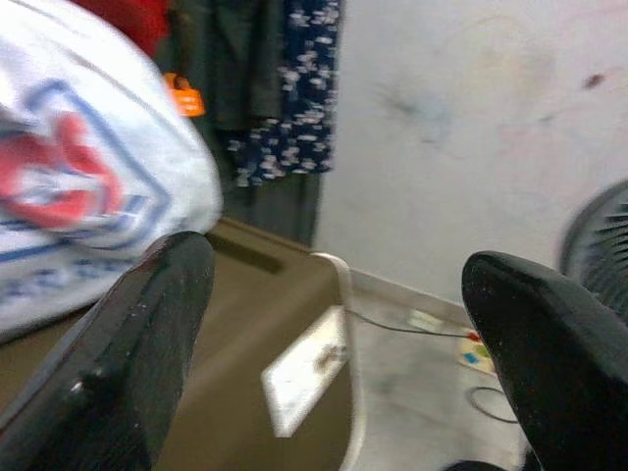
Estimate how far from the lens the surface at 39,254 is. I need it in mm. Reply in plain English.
The distance from the camera to the surface at 39,254 is 230 mm.
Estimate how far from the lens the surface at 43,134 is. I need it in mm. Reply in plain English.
The distance from the camera to the surface at 43,134 is 219 mm.
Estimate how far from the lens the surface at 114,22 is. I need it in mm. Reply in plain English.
The distance from the camera to the surface at 114,22 is 351 mm.
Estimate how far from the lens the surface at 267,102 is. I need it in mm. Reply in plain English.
The distance from the camera to the surface at 267,102 is 812 mm.
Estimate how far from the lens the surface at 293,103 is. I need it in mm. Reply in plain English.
The distance from the camera to the surface at 293,103 is 1030 mm.
